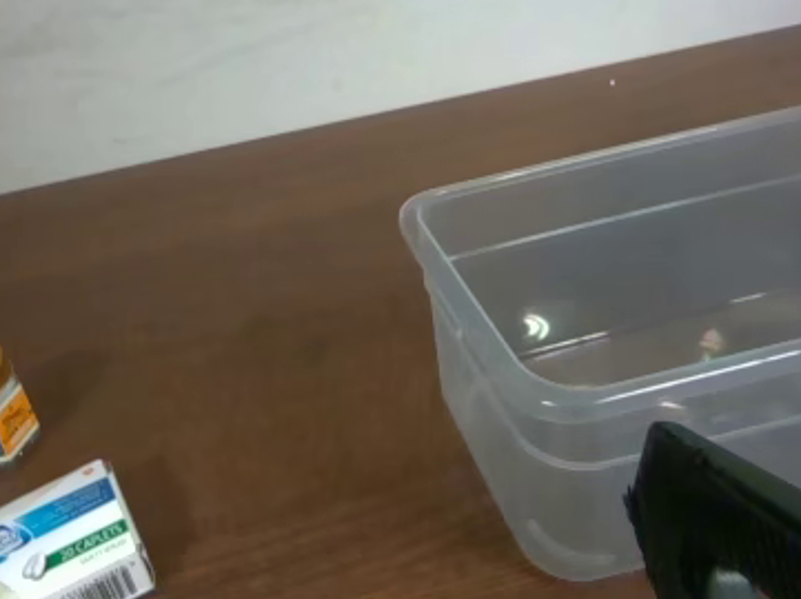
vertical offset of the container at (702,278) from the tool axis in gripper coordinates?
10.9 cm down
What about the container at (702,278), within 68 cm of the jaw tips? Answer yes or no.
yes
